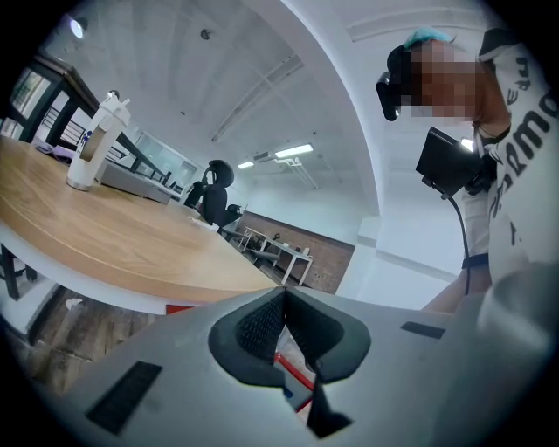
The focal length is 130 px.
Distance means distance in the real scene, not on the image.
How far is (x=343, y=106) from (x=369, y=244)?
2.46m

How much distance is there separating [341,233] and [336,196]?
1.10 meters

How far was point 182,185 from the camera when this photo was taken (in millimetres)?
4961

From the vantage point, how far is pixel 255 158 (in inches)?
156.32

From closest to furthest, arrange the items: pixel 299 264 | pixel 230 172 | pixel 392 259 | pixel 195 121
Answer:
pixel 230 172 < pixel 392 259 < pixel 299 264 < pixel 195 121

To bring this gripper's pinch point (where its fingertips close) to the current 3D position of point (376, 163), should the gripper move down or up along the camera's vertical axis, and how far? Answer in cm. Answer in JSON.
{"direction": "up", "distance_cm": 90.0}

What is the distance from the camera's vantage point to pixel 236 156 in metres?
5.67

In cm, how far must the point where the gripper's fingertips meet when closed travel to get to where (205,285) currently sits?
13.7

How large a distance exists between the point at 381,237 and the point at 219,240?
2.96m

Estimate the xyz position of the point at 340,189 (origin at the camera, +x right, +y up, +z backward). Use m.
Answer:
(1.633, 0.965, -3.543)

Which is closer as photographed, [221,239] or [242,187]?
[221,239]

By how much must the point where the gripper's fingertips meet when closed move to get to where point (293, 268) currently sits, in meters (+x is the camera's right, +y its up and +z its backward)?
(0.276, -1.200, -3.466)

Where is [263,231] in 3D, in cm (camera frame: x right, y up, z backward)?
(-72.9, -30.6, -490.1)

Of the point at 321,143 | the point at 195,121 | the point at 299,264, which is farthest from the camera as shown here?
the point at 195,121

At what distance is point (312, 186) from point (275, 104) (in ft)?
8.25

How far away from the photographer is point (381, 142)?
169.1 cm

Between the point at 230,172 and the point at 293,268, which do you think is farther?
the point at 293,268

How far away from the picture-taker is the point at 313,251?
343.9 centimetres

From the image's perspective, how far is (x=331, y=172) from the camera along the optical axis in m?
3.64

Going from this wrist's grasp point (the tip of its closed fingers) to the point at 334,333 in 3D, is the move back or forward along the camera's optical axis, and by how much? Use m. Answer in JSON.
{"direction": "back", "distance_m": 0.052}

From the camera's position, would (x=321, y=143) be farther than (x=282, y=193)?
No

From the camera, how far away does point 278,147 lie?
3852 millimetres

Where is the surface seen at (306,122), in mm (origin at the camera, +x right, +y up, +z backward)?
(526, 2294, -2552)

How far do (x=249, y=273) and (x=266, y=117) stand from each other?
3845 mm

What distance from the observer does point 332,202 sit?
3552mm

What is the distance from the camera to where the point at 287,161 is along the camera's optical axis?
3324 millimetres

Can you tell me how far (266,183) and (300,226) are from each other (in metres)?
3.06
